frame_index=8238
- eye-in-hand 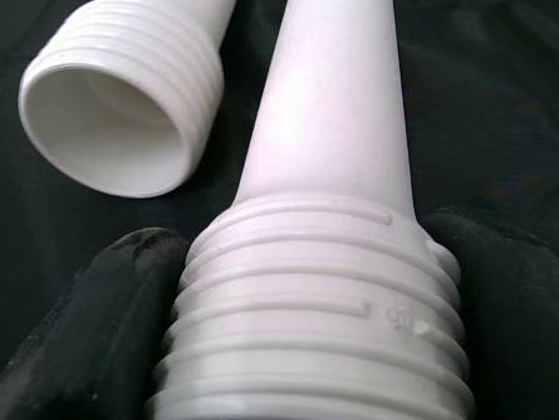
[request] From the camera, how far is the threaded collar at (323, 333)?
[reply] 6.0 centimeters
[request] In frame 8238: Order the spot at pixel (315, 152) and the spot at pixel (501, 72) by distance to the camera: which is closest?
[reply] the spot at pixel (315, 152)
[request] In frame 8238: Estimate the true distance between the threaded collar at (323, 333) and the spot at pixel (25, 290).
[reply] 9.2 centimeters
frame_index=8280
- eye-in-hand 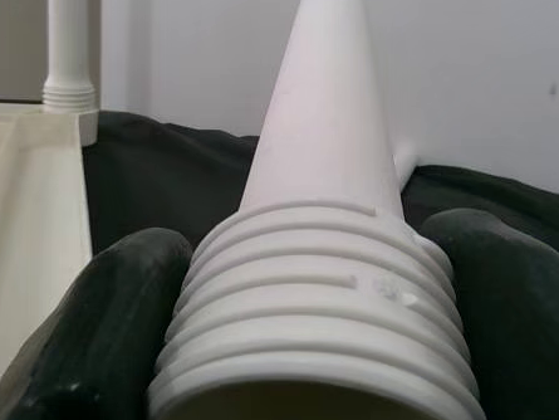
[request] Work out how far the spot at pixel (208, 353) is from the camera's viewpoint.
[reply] 6.1 centimeters
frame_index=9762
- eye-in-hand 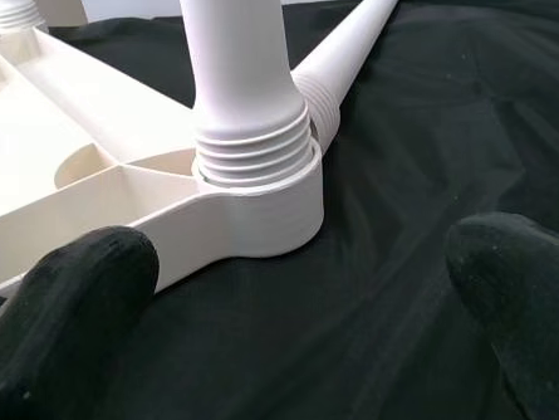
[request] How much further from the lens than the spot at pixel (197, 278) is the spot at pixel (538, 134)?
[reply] 6.1 centimeters
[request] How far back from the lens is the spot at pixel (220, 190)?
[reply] 18.6 centimeters
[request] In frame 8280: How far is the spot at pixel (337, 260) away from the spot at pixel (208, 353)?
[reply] 2.0 centimeters
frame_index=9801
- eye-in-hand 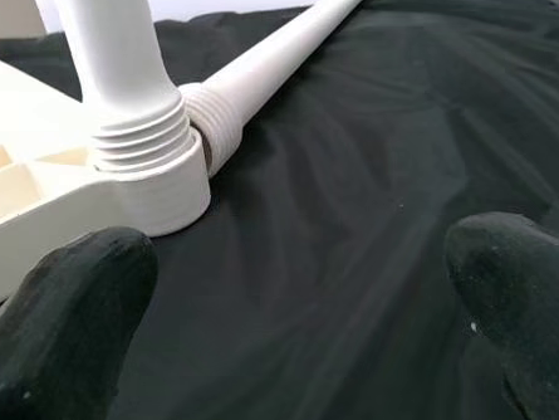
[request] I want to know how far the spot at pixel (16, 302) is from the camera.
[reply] 6.9 centimeters
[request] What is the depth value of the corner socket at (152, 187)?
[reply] 22.6 centimeters
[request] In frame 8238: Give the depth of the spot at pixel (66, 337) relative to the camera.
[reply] 6.1 centimeters
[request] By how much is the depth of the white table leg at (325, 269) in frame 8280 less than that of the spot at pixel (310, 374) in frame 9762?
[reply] 8.5 centimeters
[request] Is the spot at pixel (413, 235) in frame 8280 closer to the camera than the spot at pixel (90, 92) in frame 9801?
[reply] yes
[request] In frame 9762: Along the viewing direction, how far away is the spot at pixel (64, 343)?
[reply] 6.5 centimeters
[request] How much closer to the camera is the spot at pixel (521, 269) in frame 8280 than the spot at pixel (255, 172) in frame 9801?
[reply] 20.7 centimeters
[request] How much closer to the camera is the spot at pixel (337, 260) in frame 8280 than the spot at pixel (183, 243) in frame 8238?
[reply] 2.2 centimeters
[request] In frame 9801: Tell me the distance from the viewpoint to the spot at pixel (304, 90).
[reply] 37.2 centimeters
